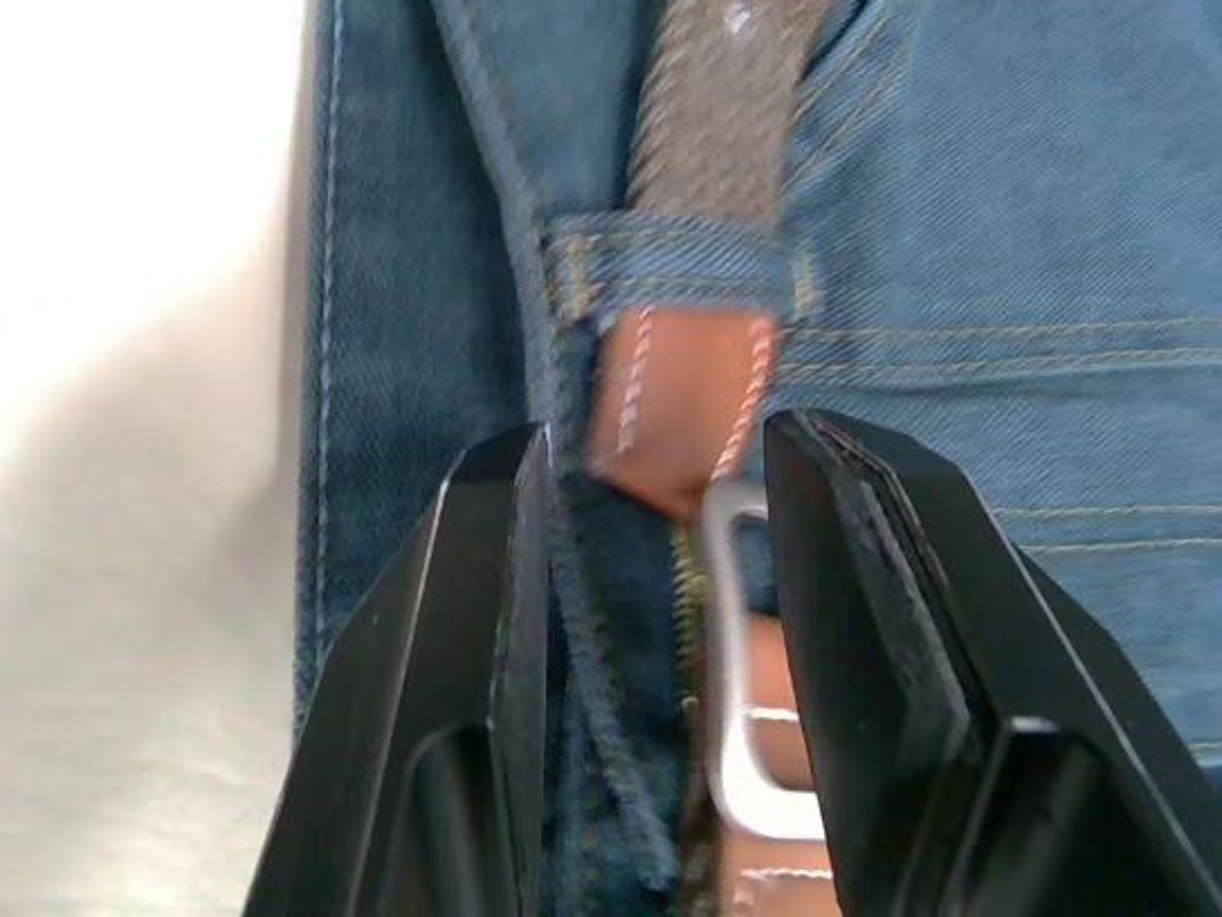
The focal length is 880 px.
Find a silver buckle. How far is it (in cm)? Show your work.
Position in the image: (767, 810)
Opposite edges: (710, 486), (771, 836)
Apparent span = √((771 - 710)² + (836 - 486)²) = 355 px
Real span ≈ 4.0 cm
Distance from the camera = focal length × real span / apparent span = 880 × 4.0 / 355 = 9.9 cm
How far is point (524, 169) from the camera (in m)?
0.115
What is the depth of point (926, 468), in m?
0.074
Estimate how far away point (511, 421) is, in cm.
11.2
